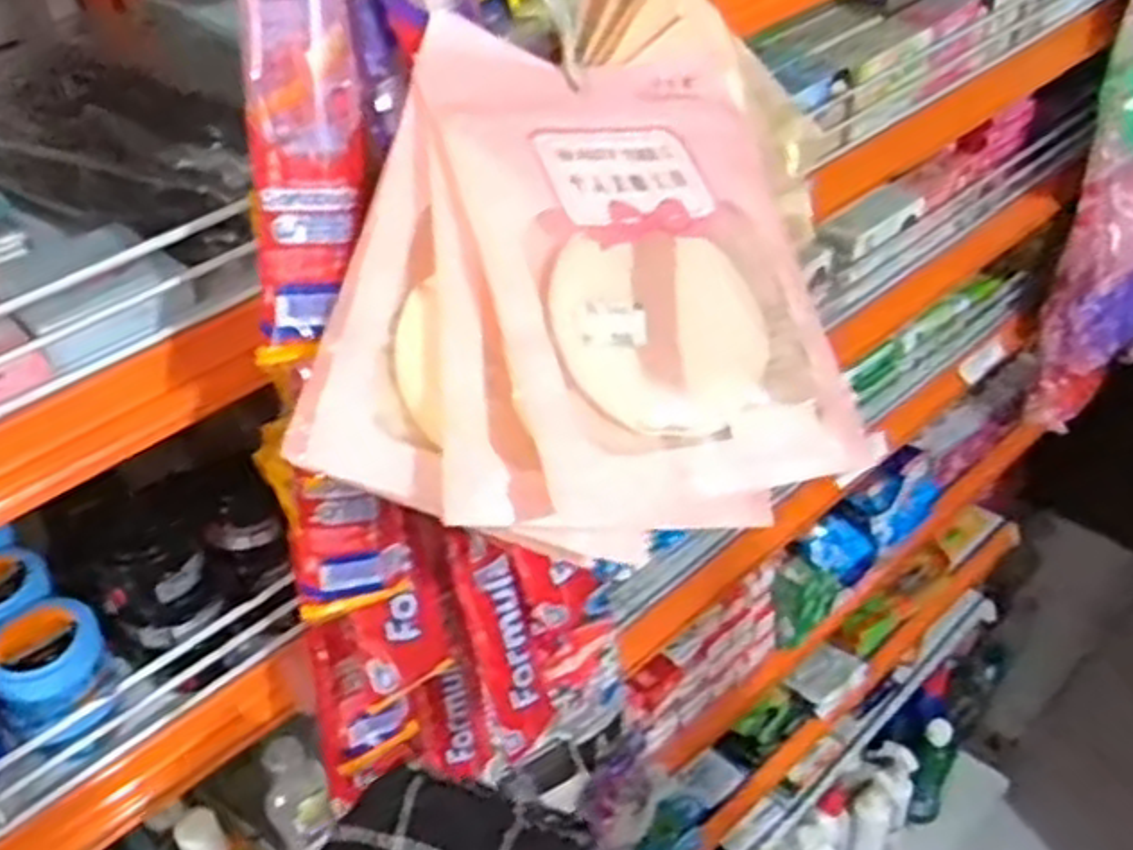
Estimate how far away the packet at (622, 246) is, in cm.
35.8
